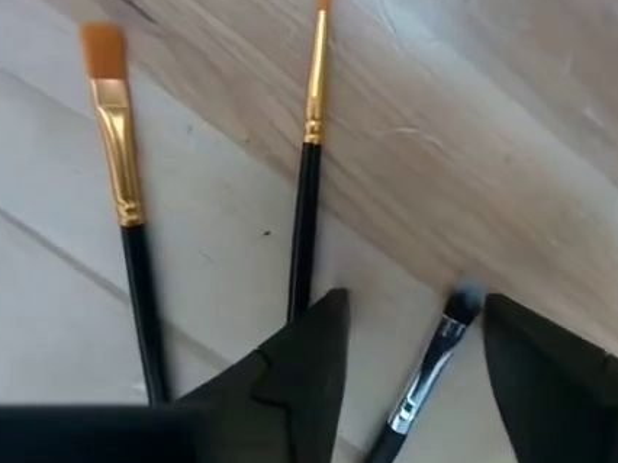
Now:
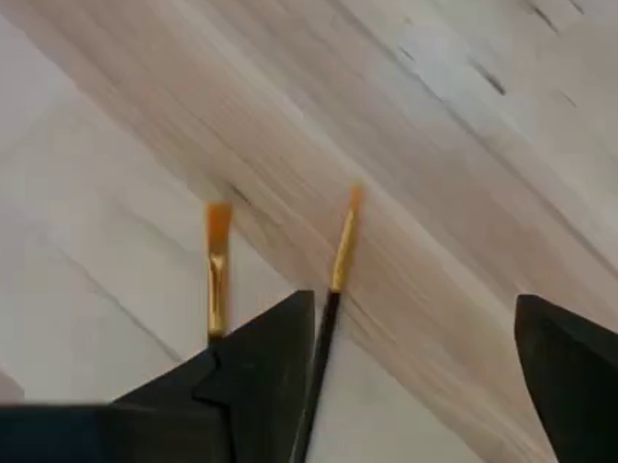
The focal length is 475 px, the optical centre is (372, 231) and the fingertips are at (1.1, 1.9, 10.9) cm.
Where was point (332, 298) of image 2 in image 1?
[309, 162]
